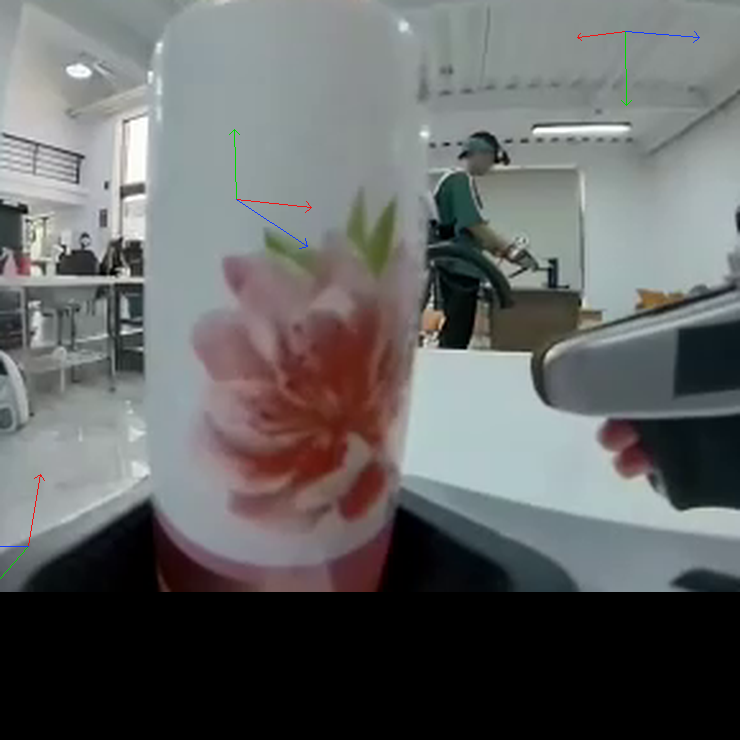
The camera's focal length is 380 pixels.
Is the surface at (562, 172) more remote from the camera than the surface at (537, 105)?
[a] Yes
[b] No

a

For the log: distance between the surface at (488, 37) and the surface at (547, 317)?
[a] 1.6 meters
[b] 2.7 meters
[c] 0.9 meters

b

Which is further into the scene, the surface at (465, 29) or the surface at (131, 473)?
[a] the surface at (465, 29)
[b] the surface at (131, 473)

a

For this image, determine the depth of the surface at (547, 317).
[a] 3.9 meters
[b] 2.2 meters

b

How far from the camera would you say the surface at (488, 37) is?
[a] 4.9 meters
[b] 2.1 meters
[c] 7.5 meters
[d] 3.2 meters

d

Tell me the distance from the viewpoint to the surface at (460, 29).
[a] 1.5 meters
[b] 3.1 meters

b

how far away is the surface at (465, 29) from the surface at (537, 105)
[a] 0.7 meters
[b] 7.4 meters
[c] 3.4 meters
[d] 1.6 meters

d

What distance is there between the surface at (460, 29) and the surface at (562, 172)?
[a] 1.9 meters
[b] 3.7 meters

b

